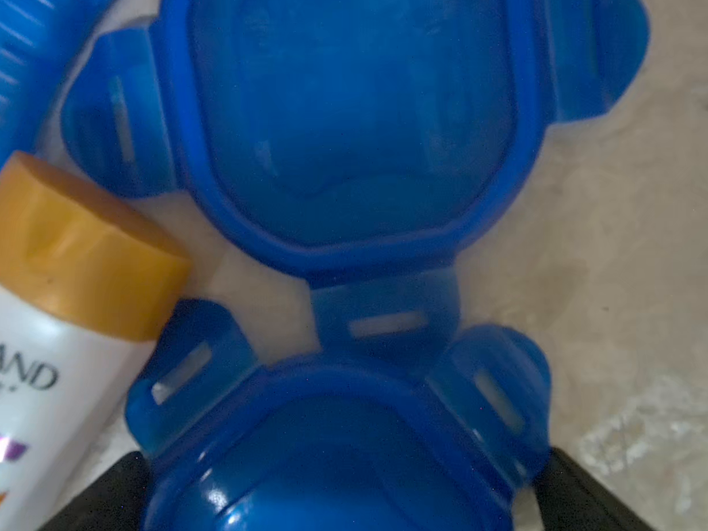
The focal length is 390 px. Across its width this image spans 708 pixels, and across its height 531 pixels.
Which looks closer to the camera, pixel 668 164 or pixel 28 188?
pixel 28 188

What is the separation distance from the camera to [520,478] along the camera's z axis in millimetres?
86

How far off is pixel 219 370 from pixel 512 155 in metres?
0.077

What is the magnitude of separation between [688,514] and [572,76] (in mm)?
106

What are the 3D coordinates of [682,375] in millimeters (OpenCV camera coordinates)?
(81, 25, 100)

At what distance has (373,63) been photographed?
83mm

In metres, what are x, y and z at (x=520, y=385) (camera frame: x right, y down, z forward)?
(0.036, 0.024, 0.087)

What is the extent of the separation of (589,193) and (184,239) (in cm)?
9.7

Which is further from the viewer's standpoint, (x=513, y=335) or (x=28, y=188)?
(x=513, y=335)

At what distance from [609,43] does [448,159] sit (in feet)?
0.145

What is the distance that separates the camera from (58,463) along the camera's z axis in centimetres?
7.7

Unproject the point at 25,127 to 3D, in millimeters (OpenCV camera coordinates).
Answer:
(-71, -28, 80)

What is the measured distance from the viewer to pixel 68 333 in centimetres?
7.0

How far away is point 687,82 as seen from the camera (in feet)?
0.303

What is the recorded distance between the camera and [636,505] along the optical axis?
0.340 feet

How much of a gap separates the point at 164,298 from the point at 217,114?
3.9 centimetres

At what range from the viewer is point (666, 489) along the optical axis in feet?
0.340

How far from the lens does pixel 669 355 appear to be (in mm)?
100

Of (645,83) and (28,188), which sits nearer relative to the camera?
(28,188)

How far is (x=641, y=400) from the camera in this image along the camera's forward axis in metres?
0.101

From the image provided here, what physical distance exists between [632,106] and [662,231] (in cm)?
2.9
